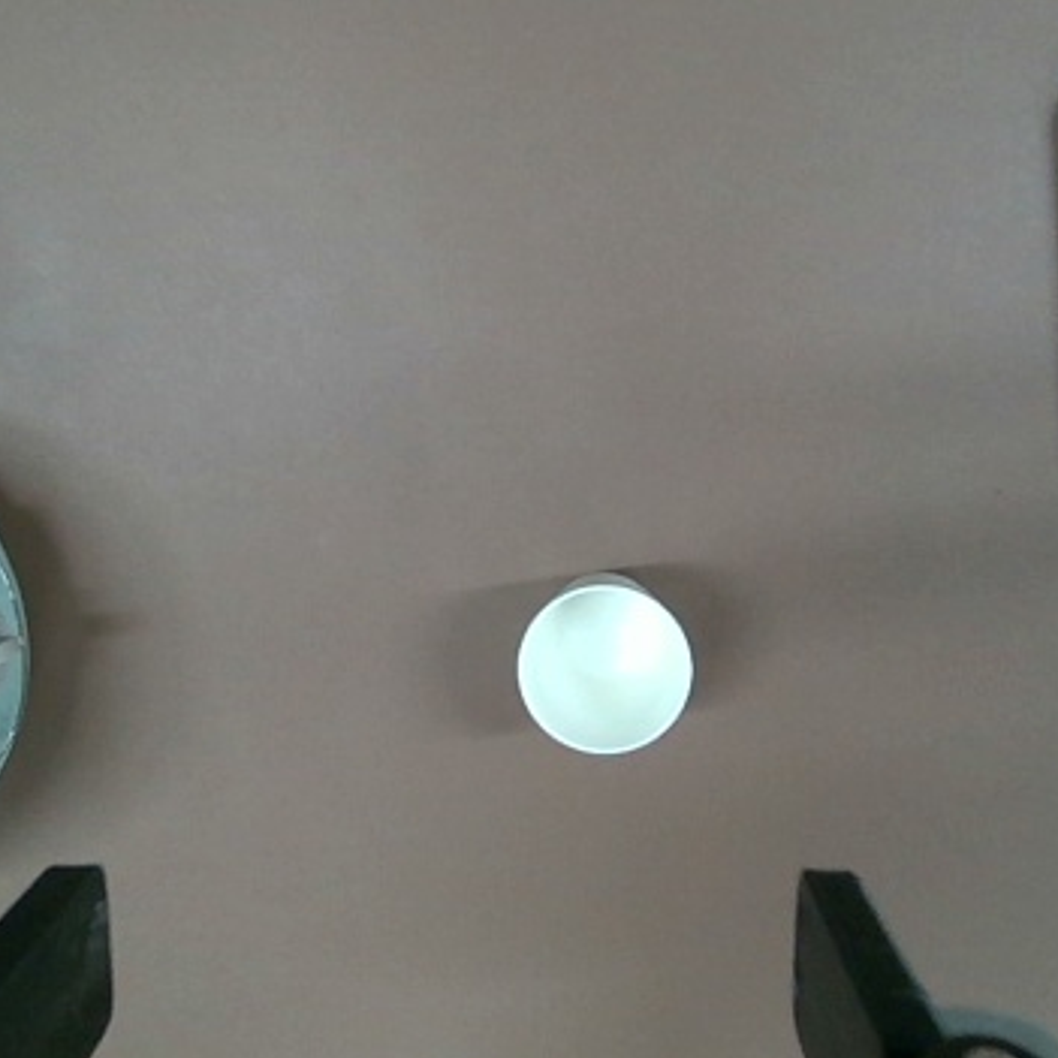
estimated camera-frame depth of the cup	55.3 cm
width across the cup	7.8 cm
